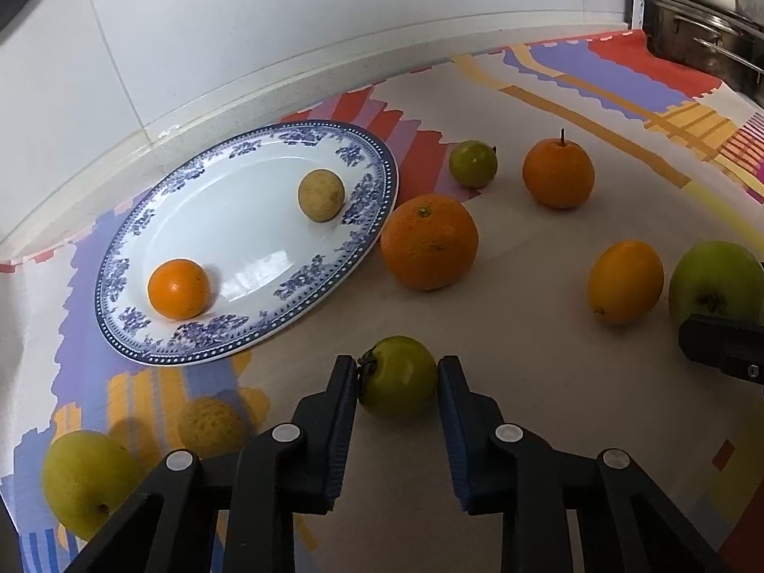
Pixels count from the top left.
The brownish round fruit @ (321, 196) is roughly 2.7 centimeters across.
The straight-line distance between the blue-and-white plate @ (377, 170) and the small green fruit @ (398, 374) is 13.3 centimeters.
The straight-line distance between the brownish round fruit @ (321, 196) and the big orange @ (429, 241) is 7.4 centimeters.
